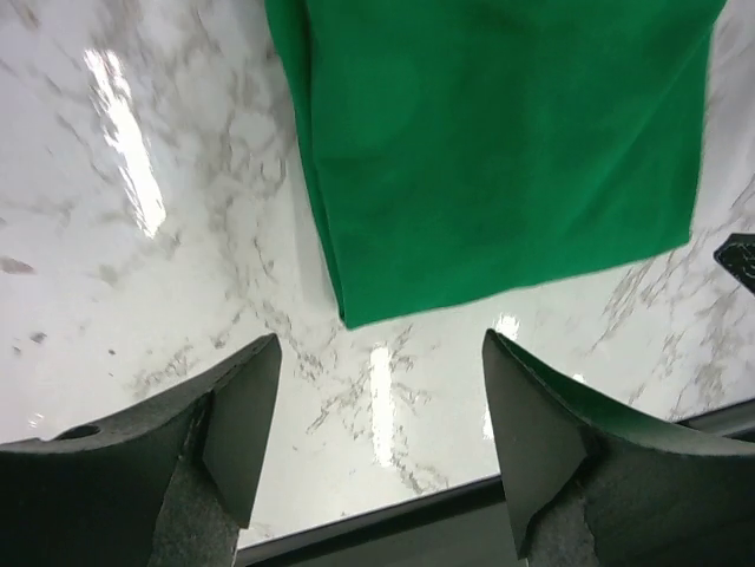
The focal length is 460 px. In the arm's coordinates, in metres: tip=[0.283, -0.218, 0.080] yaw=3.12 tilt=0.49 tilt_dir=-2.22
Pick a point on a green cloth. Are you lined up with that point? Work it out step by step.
Green cloth: pixel (493, 147)
Spot straight below the gripper: (339, 267)
Offset right in the image ≈ 0.061 m
Offset up in the image ≈ 0.049 m
Image right, in the arm's axes = (cos(yaw), sin(yaw)) = (cos(3.12), sin(3.12)) = (-1.000, 0.022)
Image up, in the arm's axes = (-sin(yaw), cos(yaw)) = (-0.022, -1.000)
Move = offset right · image right + offset up · image up = 0.061 · (-1.000, 0.022) + 0.049 · (-0.022, -1.000) = (-0.062, -0.048) m
New position = tip + move = (0.283, -0.218) + (-0.062, -0.048) = (0.221, -0.266) m
Distance to move = √((-0.062)² + (-0.048)²) = 0.078 m
Lined up (within 0.02 m)? 0.078 ≥ 0.02, so no
